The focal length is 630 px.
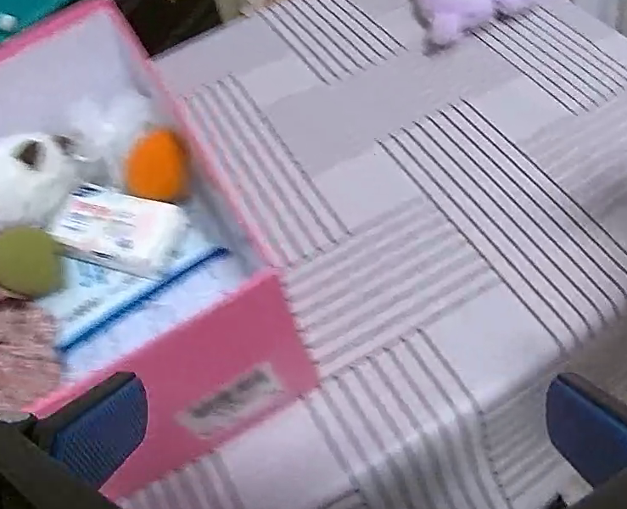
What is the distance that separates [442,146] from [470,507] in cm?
22.9

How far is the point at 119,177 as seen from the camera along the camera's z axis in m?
0.403

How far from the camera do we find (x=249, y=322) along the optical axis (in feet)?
0.814

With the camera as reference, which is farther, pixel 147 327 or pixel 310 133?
pixel 310 133

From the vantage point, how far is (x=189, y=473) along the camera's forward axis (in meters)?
0.309

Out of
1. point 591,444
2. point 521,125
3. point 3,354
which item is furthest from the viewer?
point 521,125

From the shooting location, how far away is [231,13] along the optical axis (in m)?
1.340

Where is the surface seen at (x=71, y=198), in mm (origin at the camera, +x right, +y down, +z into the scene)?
(-153, -35, 381)

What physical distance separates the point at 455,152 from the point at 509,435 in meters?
0.185

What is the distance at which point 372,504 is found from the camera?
301 millimetres

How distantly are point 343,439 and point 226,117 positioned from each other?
0.263 meters

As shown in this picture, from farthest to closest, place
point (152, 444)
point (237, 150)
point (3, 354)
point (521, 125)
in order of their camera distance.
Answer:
point (237, 150)
point (521, 125)
point (3, 354)
point (152, 444)

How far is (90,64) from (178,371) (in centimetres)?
28.1

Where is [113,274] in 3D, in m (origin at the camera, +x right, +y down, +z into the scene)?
(-0.120, 0.012, 0.368)

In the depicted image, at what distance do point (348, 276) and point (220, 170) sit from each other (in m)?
0.132

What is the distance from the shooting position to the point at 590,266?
335mm

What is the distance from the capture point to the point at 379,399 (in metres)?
0.315

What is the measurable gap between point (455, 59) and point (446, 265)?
0.189 m

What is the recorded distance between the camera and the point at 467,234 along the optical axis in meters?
0.365

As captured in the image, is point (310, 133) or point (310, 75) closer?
point (310, 133)

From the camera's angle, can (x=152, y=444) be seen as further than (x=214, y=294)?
No

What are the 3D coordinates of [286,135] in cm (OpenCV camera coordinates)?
(-1.9, -8.4, 44.2)

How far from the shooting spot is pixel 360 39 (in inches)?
19.43
